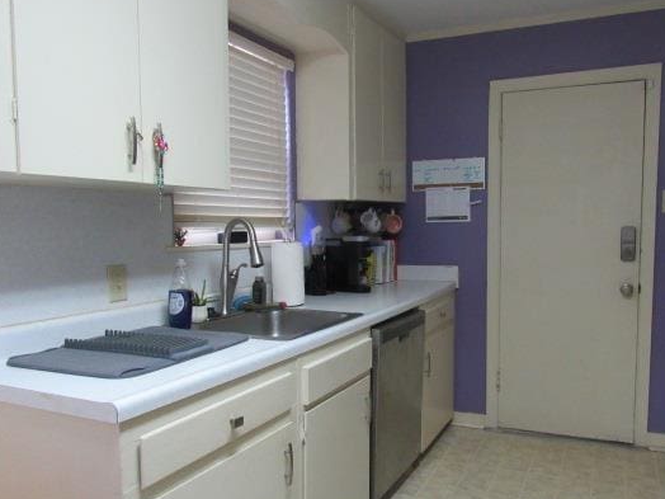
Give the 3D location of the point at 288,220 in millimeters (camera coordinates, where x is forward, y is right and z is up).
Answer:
(2919, -219, 146)

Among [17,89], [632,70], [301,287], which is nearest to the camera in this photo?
[17,89]

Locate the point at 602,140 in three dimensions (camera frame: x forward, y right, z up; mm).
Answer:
(3032, 1439, 582)

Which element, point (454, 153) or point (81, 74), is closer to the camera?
point (81, 74)

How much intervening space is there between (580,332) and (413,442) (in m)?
1.20

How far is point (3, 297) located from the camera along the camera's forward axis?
1554mm

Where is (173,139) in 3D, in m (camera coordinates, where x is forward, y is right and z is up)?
(1.65, -0.45, 0.31)

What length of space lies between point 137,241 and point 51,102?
708 mm

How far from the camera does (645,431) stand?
3.00m

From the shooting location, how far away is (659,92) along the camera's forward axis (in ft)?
9.55

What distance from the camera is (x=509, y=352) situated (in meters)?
3.30

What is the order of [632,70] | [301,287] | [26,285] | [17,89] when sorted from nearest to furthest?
[17,89]
[26,285]
[301,287]
[632,70]

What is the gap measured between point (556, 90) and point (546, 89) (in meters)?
0.05

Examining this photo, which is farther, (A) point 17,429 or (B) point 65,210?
(B) point 65,210

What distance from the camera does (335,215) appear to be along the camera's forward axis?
3.33m

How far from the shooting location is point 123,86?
1488mm

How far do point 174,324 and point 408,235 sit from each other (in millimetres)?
1903

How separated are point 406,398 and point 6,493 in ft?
5.28

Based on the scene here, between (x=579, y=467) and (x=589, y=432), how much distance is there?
1.30 ft

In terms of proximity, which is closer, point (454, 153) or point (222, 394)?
point (222, 394)

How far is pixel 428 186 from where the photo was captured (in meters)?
3.46

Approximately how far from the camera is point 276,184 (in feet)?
9.33

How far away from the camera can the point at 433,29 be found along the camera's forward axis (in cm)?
338
